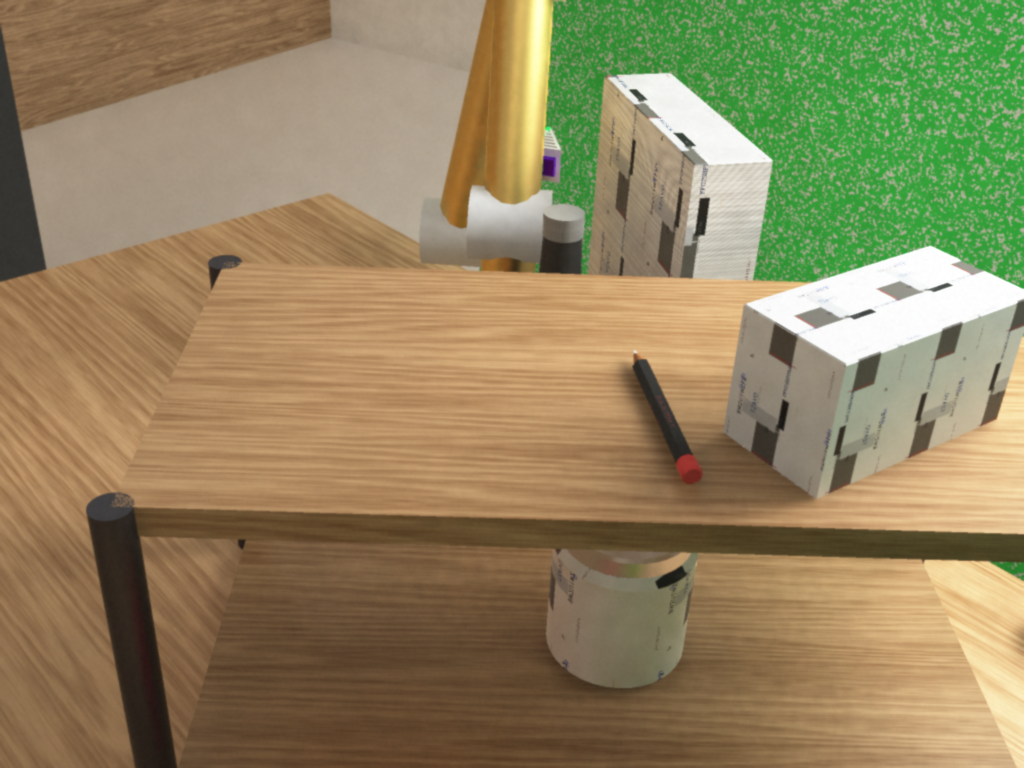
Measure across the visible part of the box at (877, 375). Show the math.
True size ≈ 9.8 cm
Endpoints: (846, 273), (904, 459)
Apparent size = √((904 - 846)² + (459 - 273)²) = 195 px
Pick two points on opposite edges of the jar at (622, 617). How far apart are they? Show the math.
True size ≈ 8.6 cm
Endpoints: (548, 612), (686, 622)
Apparent size = √((686 - 548)² + (622 - 612)²) = 138 px
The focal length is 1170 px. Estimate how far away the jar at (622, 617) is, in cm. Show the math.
Depth = focal length · true size / apparent size = 1170 · 8.6 / 138 = 72.9 cm
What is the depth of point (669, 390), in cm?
63.8
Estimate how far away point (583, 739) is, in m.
0.702
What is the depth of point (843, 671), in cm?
75.9
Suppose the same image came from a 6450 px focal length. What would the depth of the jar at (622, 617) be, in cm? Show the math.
Depth = focal length · true size / apparent size = 6450 · 8.6 / 138 = 402.0 cm
